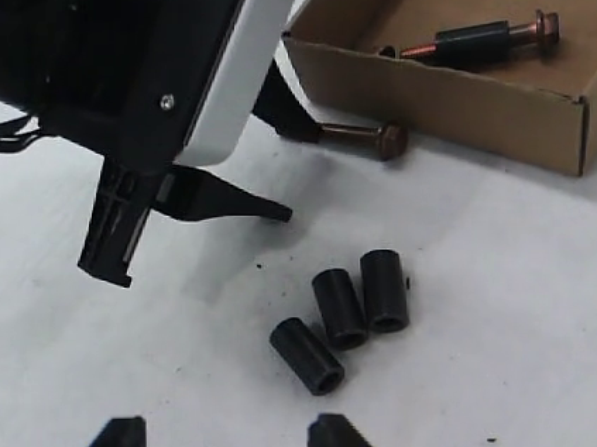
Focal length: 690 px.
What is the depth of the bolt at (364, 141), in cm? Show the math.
Actual size ≈ 3.7 cm
Endpoints: (335, 141), (407, 141)
Apparent size = 407 - 335 = 72 px
Distance from the camera = focal length × actual size / apparent size = 690 × 3.7 / 72 = 35.5 cm
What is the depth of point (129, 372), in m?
0.348
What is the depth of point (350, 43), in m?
0.392
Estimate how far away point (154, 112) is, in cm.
21.1
